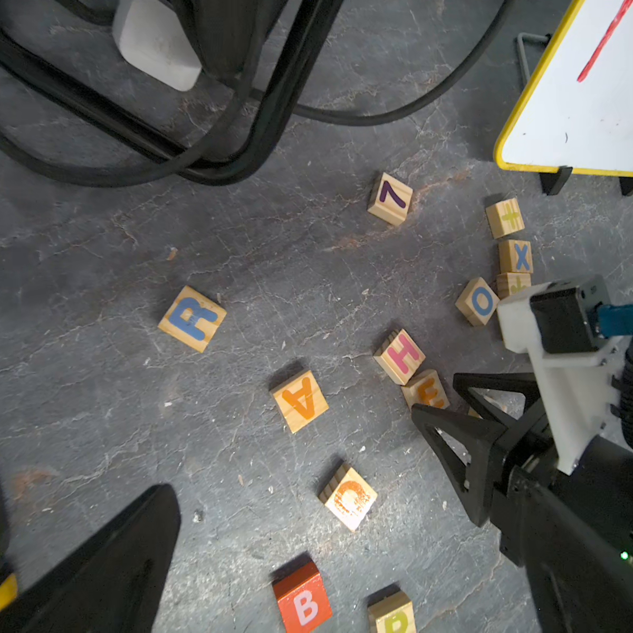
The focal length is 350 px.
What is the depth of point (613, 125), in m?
0.343
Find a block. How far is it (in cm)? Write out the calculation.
Location: (192, 319)
Edges: (171, 306), (214, 333)
Size in the image = sqrt((214 - 171)**2 + (333 - 306)**2) = 51 px
Real size ~ 3.0 cm
Distance from the camera = focal length * real size / size in the image = 350 * 3.0 / 51 = 20.6 cm
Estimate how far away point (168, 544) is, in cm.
9.3
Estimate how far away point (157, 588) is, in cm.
8.7
